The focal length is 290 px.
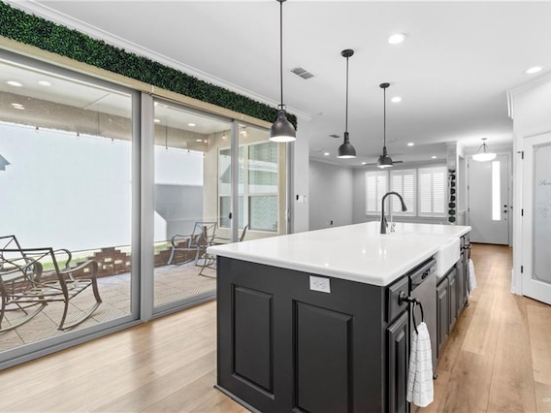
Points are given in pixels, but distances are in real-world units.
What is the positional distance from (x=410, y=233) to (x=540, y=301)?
2.27 m

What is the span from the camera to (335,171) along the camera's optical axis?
11158 millimetres

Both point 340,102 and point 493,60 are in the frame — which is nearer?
point 493,60

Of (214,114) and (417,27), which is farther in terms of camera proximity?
(214,114)

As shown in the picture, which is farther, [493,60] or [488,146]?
[488,146]

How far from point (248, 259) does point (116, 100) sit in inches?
91.2

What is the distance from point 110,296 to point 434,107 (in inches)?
204

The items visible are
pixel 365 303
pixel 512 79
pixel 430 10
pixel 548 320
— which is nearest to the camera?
pixel 365 303

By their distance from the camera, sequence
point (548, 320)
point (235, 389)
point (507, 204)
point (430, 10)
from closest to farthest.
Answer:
point (235, 389), point (430, 10), point (548, 320), point (507, 204)

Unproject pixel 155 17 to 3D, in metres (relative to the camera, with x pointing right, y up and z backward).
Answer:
(-1.00, 1.58, -2.51)

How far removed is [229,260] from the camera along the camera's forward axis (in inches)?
74.0

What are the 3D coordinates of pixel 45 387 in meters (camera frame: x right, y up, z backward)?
(-1.55, -1.22, -2.04)

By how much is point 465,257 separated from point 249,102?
3.35 metres

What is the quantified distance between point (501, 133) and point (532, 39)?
15.1ft

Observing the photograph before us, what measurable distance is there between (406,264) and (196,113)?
305cm

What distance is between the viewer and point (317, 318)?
1.45 meters

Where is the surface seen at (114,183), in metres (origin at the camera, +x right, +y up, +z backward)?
(-1.58, 0.23, -2.98)

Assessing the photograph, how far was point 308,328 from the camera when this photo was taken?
149 cm

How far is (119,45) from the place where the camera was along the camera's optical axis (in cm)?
286

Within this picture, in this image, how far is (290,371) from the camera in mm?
1550

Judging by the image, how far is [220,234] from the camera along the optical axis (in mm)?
3941

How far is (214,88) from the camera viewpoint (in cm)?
371

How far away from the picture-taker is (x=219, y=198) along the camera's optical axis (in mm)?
3910
